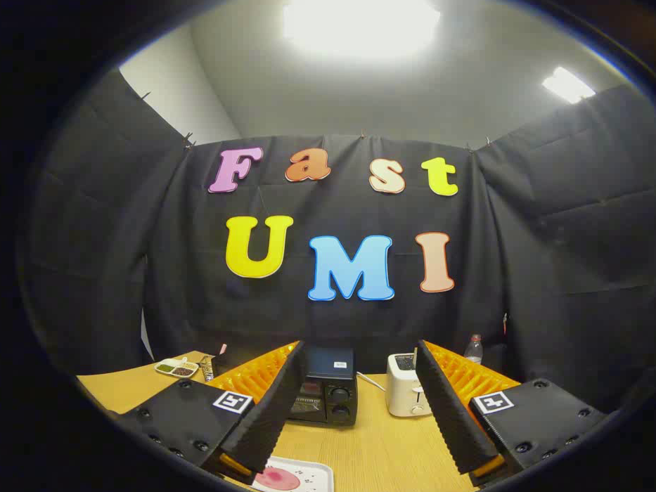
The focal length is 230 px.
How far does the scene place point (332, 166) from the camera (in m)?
1.033

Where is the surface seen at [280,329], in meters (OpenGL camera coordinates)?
(-0.196, -0.369, -0.823)

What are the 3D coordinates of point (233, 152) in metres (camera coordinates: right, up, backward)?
(-0.561, 0.602, -1.105)

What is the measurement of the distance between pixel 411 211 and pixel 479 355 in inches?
28.56

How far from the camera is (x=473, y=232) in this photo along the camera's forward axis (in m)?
0.859

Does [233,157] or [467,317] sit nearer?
[467,317]

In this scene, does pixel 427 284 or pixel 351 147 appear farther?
pixel 351 147

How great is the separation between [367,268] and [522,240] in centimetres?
66.3

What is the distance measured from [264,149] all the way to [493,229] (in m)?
1.242

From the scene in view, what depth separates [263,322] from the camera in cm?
83.1

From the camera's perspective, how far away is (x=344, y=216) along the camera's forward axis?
946 mm

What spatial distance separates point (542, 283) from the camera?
53.1 centimetres

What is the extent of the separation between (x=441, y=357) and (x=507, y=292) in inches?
34.73

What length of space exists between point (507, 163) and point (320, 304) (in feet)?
3.672

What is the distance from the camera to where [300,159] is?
1062 mm

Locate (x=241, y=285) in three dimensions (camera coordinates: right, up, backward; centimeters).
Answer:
(-36.2, -18.2, -87.6)

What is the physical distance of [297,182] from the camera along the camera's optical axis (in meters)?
1.012

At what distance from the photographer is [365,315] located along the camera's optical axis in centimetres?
82.3

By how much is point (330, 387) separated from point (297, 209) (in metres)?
0.792

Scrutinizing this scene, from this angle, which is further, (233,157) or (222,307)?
(233,157)

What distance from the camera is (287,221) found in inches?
37.63
